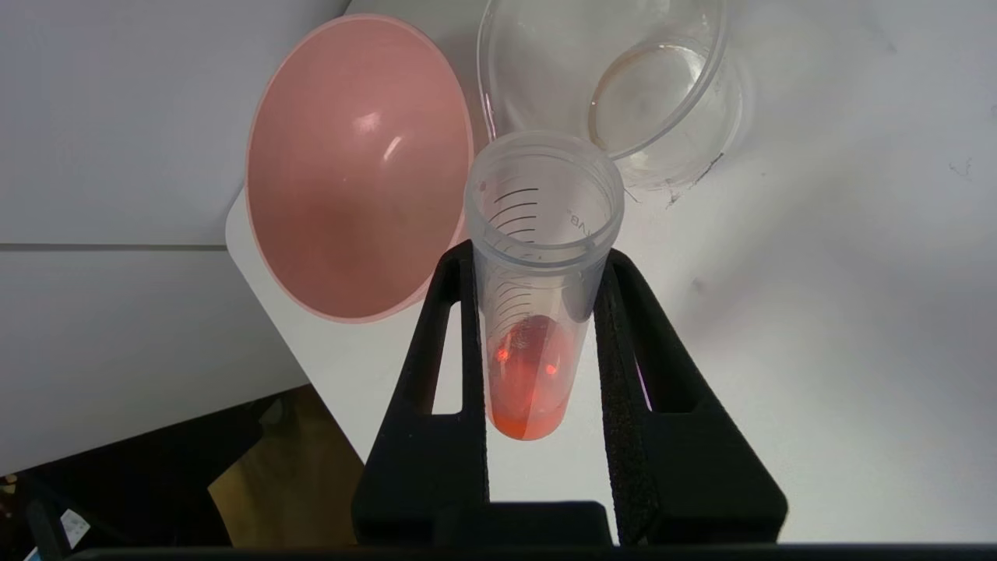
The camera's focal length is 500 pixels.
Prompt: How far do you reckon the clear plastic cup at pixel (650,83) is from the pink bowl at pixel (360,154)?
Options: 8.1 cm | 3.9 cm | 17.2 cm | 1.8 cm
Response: 17.2 cm

